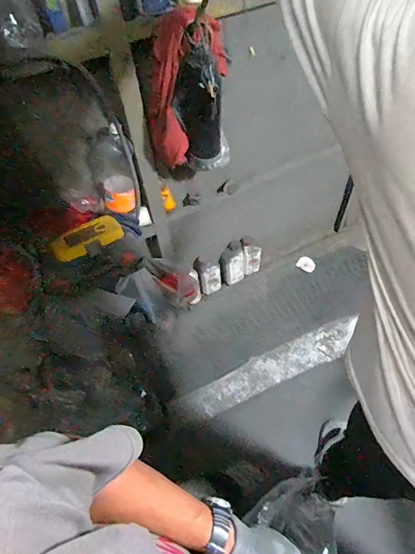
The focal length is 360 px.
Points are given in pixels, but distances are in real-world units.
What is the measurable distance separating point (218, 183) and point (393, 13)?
0.877 metres

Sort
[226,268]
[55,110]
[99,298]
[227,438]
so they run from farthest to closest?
[226,268] > [227,438] > [99,298] > [55,110]

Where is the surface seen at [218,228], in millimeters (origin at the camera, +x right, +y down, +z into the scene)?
(42, -185, 1353)

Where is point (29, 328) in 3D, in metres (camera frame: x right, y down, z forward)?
(-0.487, 0.140, 0.980)

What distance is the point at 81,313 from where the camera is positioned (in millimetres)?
1133

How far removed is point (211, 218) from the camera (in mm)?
1297

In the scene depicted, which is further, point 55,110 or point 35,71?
point 55,110

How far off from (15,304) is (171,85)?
666 millimetres

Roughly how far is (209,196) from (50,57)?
24.48 inches

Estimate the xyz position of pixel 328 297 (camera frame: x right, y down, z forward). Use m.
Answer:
(0.530, 0.088, 1.563)

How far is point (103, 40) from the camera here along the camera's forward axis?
756 millimetres

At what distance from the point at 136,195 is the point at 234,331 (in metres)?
0.725

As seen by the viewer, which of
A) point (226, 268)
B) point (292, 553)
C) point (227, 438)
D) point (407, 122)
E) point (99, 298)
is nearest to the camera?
point (407, 122)

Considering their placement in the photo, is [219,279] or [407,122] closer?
[407,122]

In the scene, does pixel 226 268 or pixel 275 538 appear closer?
pixel 275 538

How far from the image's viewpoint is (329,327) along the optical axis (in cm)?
147.3

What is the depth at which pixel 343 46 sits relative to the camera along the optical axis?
0.391 metres

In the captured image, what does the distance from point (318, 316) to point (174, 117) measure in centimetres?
101.7

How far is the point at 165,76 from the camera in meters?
0.786

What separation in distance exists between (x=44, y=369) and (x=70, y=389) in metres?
0.123

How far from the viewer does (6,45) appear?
2.160 feet

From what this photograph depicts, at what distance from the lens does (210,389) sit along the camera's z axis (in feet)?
4.444

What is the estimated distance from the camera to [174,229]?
4.030 ft
